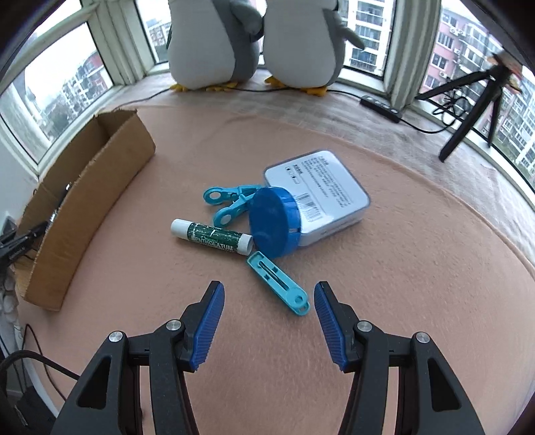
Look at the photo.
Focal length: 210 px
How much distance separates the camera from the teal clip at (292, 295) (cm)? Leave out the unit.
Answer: 12.0
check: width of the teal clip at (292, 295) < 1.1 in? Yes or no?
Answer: yes
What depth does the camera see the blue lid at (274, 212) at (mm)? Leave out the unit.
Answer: 132
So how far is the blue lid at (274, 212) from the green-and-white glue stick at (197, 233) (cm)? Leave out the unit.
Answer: 6.4
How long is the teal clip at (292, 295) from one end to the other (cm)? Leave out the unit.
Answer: 5.8
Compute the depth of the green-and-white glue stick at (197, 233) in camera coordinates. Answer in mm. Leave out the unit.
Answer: 154
